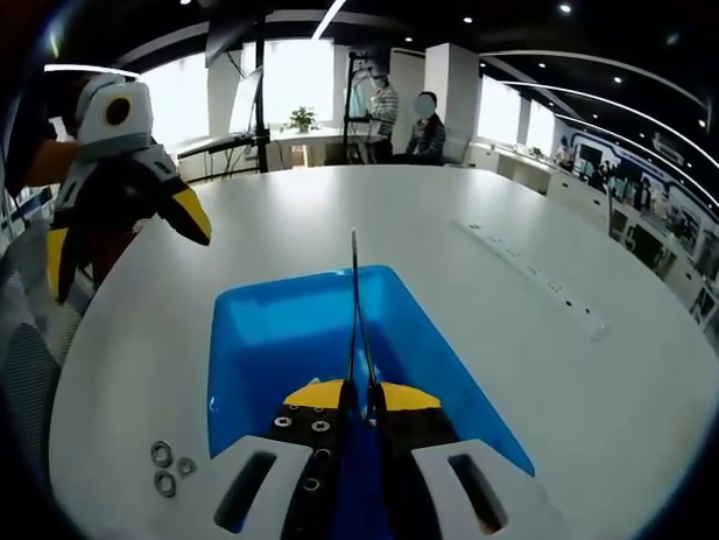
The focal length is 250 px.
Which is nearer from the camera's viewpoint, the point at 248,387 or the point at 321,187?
the point at 248,387

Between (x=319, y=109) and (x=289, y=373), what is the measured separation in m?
3.968

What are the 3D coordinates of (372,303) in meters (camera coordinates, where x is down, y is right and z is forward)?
(0.026, 0.010, 0.185)

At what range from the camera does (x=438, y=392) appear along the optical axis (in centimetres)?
12.2

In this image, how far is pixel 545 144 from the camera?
3.722 m

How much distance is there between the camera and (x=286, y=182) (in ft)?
1.827

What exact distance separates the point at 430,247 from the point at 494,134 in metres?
4.999

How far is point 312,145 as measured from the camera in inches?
79.85

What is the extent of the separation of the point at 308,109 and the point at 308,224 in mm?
3170

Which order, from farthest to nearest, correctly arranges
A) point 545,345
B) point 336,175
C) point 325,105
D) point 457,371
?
point 325,105, point 336,175, point 545,345, point 457,371

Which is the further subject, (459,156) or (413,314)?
(459,156)

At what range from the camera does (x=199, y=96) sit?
8.323ft

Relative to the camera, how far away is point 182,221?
13.7 cm

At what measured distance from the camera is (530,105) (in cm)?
357.7

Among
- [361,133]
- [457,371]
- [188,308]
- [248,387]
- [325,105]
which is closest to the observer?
[457,371]

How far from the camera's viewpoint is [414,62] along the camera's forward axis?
306.7 centimetres

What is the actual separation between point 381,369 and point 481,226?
0.325m

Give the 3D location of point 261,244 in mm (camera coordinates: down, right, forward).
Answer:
(-34, -128, 304)

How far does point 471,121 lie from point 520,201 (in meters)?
3.902

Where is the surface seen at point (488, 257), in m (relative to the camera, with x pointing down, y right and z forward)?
(-0.018, 0.175, 0.301)

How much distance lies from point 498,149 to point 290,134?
2556 mm

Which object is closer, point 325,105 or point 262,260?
point 262,260

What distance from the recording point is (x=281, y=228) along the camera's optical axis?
344mm
